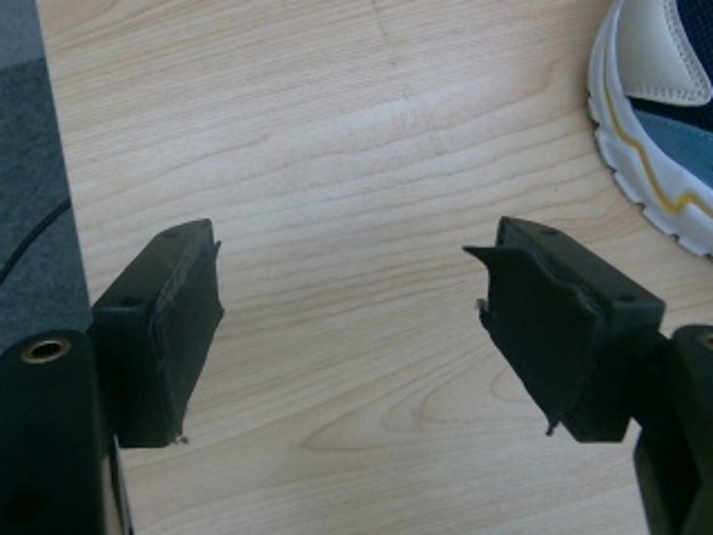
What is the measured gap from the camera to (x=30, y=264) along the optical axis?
935 millimetres

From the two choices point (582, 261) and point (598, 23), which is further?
point (598, 23)

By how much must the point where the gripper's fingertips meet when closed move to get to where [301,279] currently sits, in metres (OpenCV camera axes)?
(-0.020, 0.010, 0.092)

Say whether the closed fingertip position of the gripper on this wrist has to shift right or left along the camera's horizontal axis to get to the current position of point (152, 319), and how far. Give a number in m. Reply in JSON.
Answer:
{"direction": "left", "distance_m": 0.029}

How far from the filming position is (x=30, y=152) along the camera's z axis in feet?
3.209

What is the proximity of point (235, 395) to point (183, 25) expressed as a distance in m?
0.171

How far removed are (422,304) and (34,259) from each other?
1.003 meters

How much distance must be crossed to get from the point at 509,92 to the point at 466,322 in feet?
0.347

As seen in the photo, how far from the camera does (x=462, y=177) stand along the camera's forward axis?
0.696 feet

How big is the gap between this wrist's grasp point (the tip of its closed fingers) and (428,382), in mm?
104

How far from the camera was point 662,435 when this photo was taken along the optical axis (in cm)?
7.2

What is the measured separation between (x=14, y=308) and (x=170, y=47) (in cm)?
93.8

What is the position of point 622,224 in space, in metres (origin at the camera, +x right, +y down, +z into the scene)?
(0.112, -0.018, 0.211)

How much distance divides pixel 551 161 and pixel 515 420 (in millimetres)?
110

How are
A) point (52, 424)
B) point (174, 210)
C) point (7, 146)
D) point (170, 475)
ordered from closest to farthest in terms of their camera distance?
point (52, 424) < point (170, 475) < point (174, 210) < point (7, 146)

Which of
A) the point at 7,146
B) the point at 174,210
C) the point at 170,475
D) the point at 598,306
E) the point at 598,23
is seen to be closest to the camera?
the point at 598,306

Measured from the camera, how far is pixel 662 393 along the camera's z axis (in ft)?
0.246

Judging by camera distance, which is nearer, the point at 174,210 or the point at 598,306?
the point at 598,306

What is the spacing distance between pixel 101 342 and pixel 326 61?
184mm

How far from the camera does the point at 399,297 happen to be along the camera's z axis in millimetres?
200

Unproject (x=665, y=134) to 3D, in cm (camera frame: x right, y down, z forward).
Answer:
(11.6, -5.0, 19.0)

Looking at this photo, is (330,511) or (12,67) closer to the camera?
(330,511)

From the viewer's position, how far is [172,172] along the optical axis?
20.7 cm

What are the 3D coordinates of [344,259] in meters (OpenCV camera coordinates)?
(-0.005, -0.003, 0.202)

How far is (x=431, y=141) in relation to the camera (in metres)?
0.215

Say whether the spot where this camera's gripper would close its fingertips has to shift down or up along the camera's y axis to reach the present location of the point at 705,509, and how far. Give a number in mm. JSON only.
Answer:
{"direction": "down", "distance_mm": 33}

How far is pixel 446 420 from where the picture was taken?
19.1 centimetres
